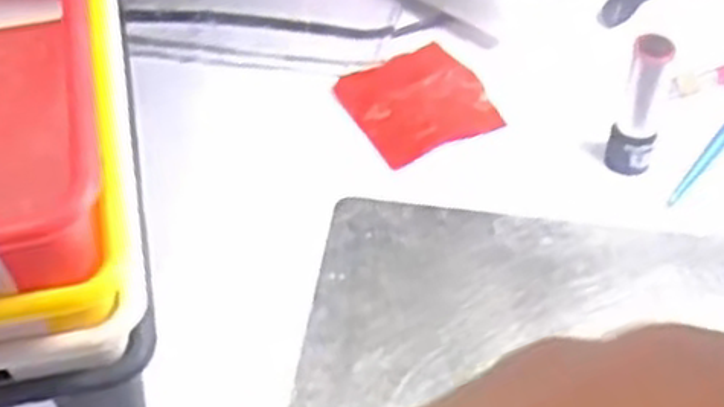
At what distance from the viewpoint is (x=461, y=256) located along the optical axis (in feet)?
1.305

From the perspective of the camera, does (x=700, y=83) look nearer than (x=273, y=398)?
No

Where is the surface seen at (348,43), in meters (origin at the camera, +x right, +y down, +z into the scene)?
(-0.006, -0.069, 0.475)

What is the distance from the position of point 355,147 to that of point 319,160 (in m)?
0.016

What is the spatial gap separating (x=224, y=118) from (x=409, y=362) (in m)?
0.141

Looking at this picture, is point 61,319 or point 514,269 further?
point 514,269

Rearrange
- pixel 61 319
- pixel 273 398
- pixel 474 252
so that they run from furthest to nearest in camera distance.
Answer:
pixel 474 252 > pixel 273 398 > pixel 61 319

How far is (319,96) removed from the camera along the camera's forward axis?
458mm

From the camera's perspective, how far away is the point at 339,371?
0.366 metres

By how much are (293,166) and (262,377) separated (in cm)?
9.9

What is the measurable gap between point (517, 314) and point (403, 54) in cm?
14.1

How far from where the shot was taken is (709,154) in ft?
1.409

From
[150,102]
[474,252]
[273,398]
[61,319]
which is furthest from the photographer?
[150,102]

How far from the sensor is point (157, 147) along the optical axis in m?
0.439

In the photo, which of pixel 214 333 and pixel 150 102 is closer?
pixel 214 333

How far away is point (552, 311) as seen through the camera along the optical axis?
0.378m

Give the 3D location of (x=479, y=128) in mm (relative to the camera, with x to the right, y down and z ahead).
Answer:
(48, -30, 446)

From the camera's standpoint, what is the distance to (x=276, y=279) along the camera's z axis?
1.293ft

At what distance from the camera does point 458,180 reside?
1.392 feet

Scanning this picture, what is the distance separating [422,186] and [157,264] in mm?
104

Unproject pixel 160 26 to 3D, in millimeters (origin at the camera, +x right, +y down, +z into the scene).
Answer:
(-88, -77, 482)

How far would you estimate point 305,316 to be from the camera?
0.382 m
